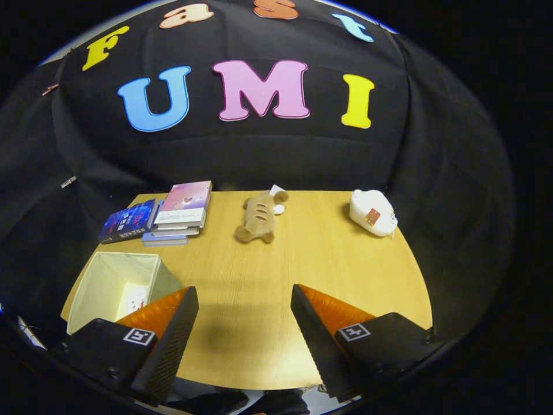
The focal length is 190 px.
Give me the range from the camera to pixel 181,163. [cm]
Somewhere near 78.8 cm.
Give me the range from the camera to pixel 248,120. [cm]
Somewhere near 67.3 cm.
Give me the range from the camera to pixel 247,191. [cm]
Somewhere near 84.1 cm.
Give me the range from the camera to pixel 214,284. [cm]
Somewhere near 44.3 cm.
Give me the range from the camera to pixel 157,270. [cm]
Somewhere near 29.3 cm.
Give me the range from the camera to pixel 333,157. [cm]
Somewhere near 80.0 cm.
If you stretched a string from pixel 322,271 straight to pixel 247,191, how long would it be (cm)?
Just about 52.5 cm.
